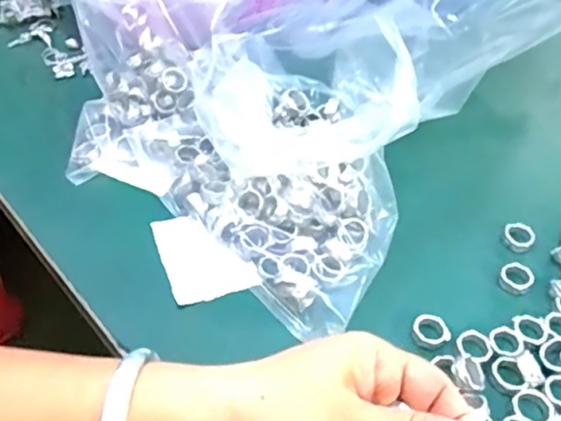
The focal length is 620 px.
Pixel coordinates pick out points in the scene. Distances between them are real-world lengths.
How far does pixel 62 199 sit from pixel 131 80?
10.6 cm

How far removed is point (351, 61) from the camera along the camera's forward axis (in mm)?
508

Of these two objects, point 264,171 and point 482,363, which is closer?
point 482,363

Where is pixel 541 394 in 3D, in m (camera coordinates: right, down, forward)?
(0.146, 0.103, 0.349)

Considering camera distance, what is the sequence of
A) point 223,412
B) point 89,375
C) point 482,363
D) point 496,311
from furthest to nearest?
point 496,311 > point 482,363 > point 89,375 > point 223,412

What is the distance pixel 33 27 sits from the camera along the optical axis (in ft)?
1.88

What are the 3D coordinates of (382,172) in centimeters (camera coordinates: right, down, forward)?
(6.8, -2.5, 41.5)

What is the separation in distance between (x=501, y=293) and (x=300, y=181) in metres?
0.15

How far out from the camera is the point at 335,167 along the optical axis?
1.364ft

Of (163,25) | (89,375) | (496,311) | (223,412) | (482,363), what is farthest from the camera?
(163,25)

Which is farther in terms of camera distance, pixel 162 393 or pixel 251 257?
pixel 251 257

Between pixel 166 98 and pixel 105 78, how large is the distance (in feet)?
0.18

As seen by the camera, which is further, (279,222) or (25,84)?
(25,84)

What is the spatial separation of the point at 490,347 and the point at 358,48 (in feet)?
0.85

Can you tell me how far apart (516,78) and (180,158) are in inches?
13.00

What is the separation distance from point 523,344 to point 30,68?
44.4cm

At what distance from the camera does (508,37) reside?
42.7cm

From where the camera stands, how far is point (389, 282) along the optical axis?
0.39 metres

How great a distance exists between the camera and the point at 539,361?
14.36 inches

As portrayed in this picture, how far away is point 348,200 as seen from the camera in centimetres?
40.9

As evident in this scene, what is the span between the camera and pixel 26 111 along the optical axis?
0.50 m

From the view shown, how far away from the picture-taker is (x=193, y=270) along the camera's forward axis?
39.9 cm

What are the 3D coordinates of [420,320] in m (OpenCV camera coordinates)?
(0.085, 0.067, 0.378)
